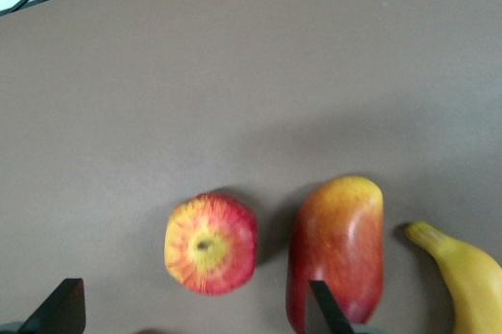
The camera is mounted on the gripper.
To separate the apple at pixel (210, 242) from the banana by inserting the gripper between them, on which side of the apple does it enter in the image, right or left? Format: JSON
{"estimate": "right"}
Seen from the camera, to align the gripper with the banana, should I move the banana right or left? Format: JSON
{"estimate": "left"}
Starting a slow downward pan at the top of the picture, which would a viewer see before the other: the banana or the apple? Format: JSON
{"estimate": "the apple"}
